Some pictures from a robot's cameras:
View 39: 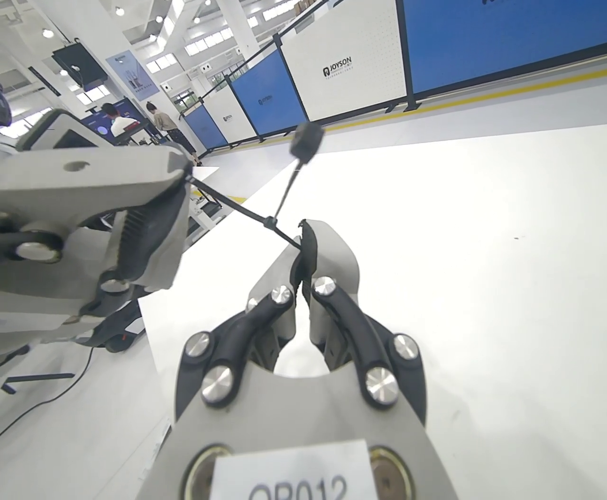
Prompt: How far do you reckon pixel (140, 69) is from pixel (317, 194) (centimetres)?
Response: Approximately 403.3cm

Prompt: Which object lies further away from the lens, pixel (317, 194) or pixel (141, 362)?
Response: Pixel (141, 362)

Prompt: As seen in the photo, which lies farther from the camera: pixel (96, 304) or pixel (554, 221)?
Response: Pixel (554, 221)

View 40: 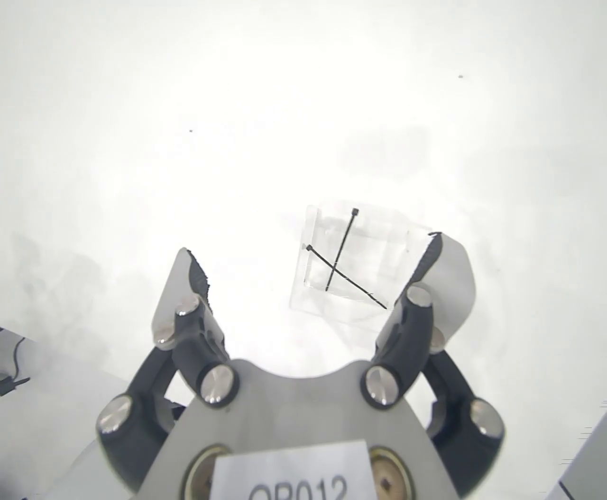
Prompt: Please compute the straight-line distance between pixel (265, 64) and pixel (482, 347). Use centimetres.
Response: Approximately 31.9cm

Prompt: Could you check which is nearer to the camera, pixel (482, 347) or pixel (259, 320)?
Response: Pixel (482, 347)

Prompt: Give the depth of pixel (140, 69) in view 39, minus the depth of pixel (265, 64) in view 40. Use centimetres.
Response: 267.8cm

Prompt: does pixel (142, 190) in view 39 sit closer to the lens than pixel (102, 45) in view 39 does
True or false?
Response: True

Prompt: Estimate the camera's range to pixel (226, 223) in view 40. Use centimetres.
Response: Approximately 22.7cm

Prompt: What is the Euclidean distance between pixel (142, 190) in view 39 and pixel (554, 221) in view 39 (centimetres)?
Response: Approximately 33.5cm

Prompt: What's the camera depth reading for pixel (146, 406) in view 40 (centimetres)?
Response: Approximately 6.7cm

